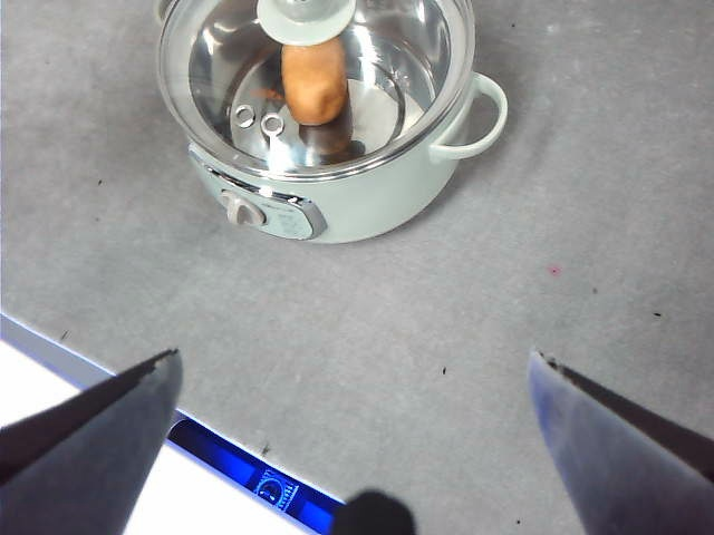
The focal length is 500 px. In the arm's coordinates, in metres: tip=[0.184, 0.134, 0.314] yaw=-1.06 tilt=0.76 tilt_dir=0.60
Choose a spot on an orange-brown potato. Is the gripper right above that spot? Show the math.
Orange-brown potato: at (314, 81)
Where the gripper would land: (390, 434)
Offset right in the picture: about -0.055 m
Offset up in the picture: about 0.256 m
Picture right, in the arm's axes = (cos(yaw), sin(yaw)) = (cos(-1.06), sin(-1.06)) = (0.489, -0.872)
Picture up, in the arm's axes = (-sin(yaw), cos(yaw)) = (0.872, 0.489)
Move = offset right * picture right + offset up * picture up = -0.055 * (0.489, -0.872) + 0.256 * (0.872, 0.489) = (0.196, 0.173) m
Target = tip + move = (0.184, 0.134) + (0.196, 0.173) = (0.380, 0.307) m
Length of the move = sqrt(0.196^2 + 0.173^2) = 0.261 m
Lined up (within 0.02 m)? 0.261 >= 0.02, so no
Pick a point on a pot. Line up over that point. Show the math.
Pot: at (368, 201)
Where the gripper would land: (390, 434)
Offset right in the picture: about -0.012 m
Offset up in the picture: about 0.164 m
Picture right, in the arm's axes = (cos(yaw), sin(yaw)) = (cos(-1.06), sin(-1.06)) = (0.489, -0.872)
Picture up, in the arm's axes = (-sin(yaw), cos(yaw)) = (0.872, 0.489)
Move = offset right * picture right + offset up * picture up = -0.012 * (0.489, -0.872) + 0.164 * (0.872, 0.489) = (0.137, 0.091) m
Target = tip + move = (0.184, 0.134) + (0.137, 0.091) = (0.321, 0.225) m
Length of the move = sqrt(0.137^2 + 0.091^2) = 0.164 m
Lined up before moving (within 0.02 m)? 0.164 >= 0.02, so no
